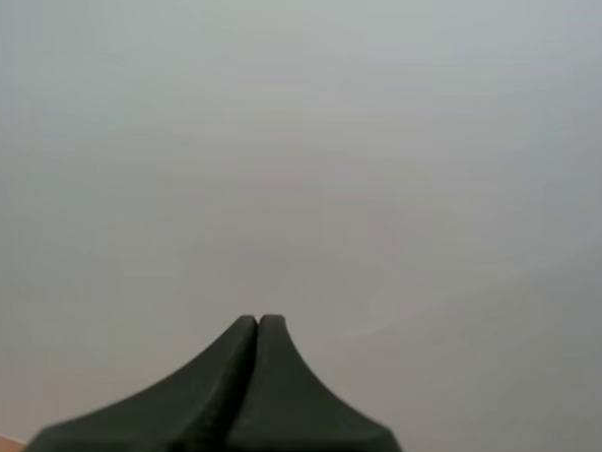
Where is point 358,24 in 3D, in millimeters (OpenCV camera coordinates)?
(43, -151, 293)

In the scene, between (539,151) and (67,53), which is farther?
(67,53)

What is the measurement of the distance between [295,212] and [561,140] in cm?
21.4

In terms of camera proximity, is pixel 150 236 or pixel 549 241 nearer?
pixel 549 241

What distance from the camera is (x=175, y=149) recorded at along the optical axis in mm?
371

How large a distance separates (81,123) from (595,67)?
435 mm

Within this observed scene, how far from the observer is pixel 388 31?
289mm

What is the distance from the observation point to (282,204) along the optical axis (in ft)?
1.174

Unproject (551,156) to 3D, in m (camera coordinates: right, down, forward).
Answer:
(0.185, -0.051, 0.285)

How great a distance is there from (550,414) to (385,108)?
0.996 feet

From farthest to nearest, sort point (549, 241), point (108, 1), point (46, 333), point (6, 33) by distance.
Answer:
point (46, 333), point (6, 33), point (108, 1), point (549, 241)

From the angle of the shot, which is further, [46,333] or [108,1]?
[46,333]

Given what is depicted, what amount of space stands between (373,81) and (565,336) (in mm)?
261

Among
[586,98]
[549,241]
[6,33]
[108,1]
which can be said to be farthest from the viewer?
[6,33]

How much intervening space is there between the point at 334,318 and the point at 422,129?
19.0 cm

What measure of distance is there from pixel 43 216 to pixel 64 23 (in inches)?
8.21

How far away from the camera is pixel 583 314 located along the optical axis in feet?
1.019

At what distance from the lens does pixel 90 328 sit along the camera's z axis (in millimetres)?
482

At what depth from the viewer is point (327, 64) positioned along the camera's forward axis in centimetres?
30.9

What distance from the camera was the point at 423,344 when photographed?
1.174 ft

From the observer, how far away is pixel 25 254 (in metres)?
0.471

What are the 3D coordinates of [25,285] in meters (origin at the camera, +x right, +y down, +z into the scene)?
(-0.344, 0.075, 0.491)

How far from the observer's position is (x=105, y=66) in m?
0.361
